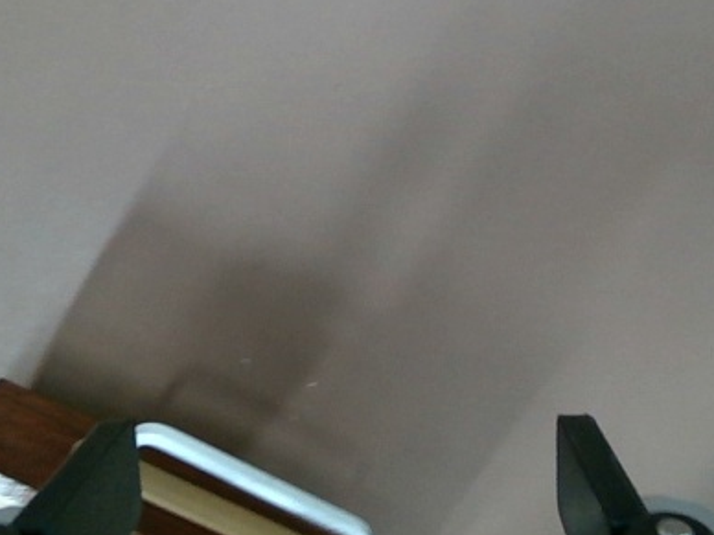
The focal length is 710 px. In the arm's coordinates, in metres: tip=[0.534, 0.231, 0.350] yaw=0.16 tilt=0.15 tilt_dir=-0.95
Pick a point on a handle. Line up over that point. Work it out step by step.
Handle: at (251, 486)
Where the gripper would land: (339, 131)
Gap right in the image ~ -0.058 m
Gap up in the image ~ -0.182 m
Image right, in the arm's axes = (cos(yaw), sin(yaw)) = (cos(0.16), sin(0.16)) = (0.987, 0.159)
Image up, in the arm's axes = (-sin(yaw), cos(yaw)) = (-0.159, 0.987)
Move = gap right * image right + gap up * image up = -0.058 * (0.987, 0.159) + (-0.182) * (-0.159, 0.987) = (-0.028, -0.189) m
New position = tip + move = (0.534, 0.231) + (-0.028, -0.189) = (0.506, 0.042) m
Length of the move = sqrt((-0.028)**2 + (-0.189)**2) = 0.191 m
Lined up already (within 0.02 m)? 0.191 >= 0.02, so no
